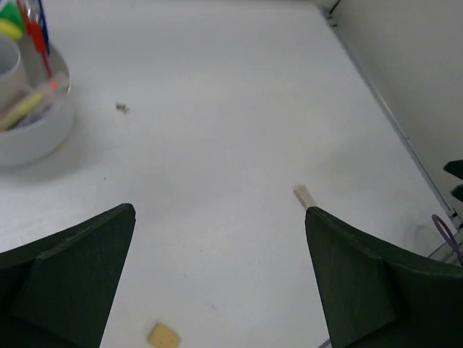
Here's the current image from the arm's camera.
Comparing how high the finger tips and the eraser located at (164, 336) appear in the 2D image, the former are higher.
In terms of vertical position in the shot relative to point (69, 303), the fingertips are further up.
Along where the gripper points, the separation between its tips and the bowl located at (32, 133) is 13.4 cm.
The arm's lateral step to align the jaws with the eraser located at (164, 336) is 6.9 cm left.
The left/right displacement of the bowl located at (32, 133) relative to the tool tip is 19.6 cm left.
